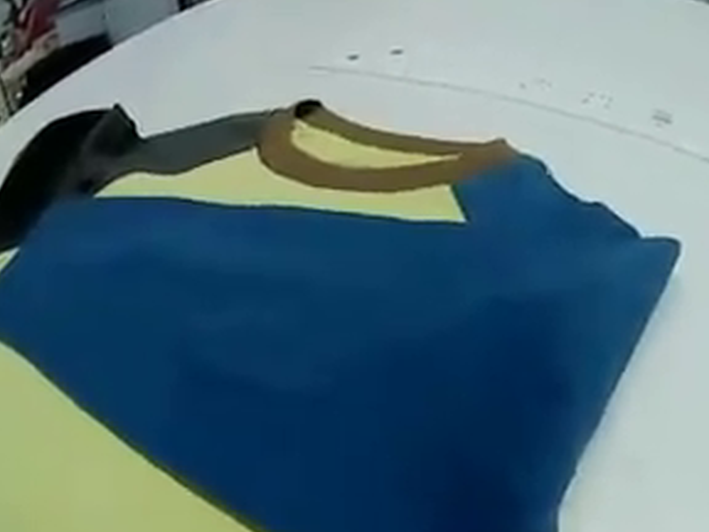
How far off is the spot at pixel (577, 343) from whoever took this picture? In cm, please. Answer in JSON.
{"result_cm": 13.6}
ok so the spot at pixel (491, 466) and the spot at pixel (614, 45), which one is further away from the camera in this shot
Answer in JSON.
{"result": "spot at pixel (614, 45)"}
Tell me which of the spot at pixel (114, 449) and the spot at pixel (355, 471) is more distant from the lens. Answer in JSON.
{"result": "spot at pixel (114, 449)"}
Say the depth of the spot at pixel (262, 178). In cm, please. Answer in JSON.
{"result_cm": 25.8}
What is the distance between the camera and the spot at pixel (240, 259)? In cm, please. Answer in JSON.
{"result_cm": 20.9}
distance from the spot at pixel (114, 449) to the spot at pixel (577, 343)? In cm, please. Answer in JSON.
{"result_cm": 15.6}
